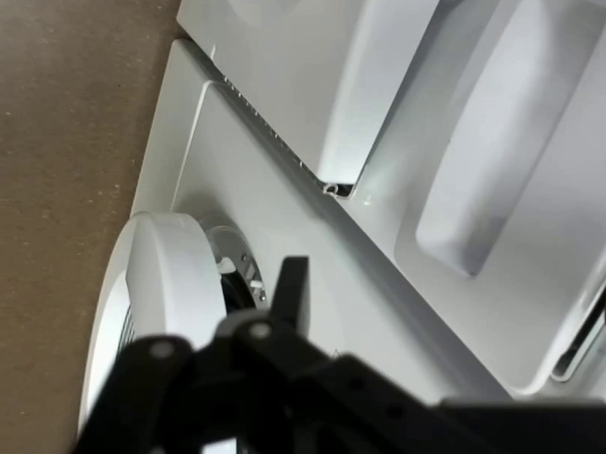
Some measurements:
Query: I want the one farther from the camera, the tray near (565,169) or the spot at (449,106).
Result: Probably the spot at (449,106).
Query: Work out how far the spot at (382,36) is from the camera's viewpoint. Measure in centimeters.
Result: Close to 23.7 centimeters.
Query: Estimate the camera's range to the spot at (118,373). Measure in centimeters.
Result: Roughly 10.5 centimeters from the viewpoint.
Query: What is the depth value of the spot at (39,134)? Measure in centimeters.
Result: About 78.2 centimeters from the camera.
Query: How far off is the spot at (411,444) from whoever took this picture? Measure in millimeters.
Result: The spot at (411,444) sits about 76 millimeters away.
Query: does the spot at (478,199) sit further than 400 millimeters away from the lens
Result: No.
